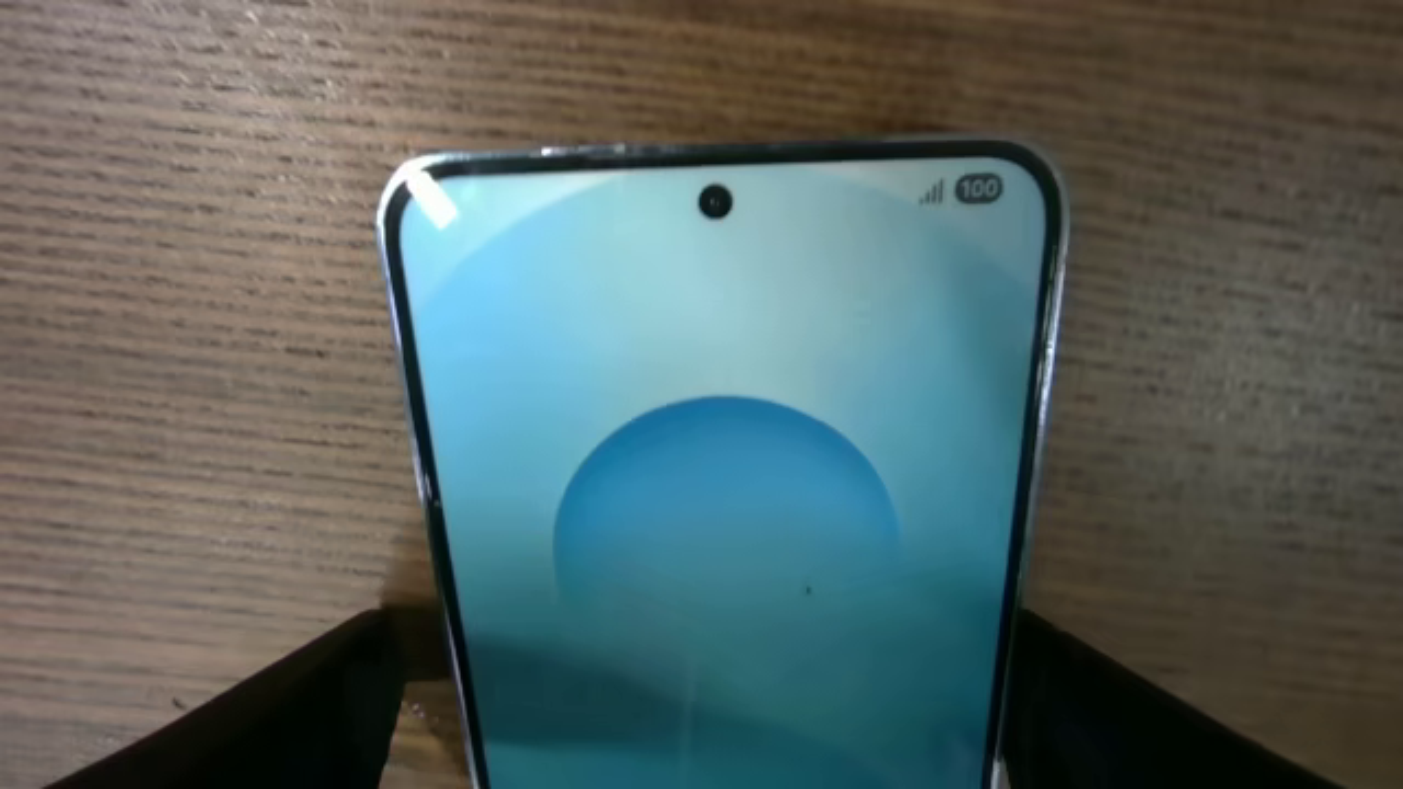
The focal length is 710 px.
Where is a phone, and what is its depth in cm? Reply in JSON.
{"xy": [728, 332], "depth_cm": 7.8}
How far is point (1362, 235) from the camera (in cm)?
8.3
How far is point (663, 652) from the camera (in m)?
0.09
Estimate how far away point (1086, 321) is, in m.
0.09
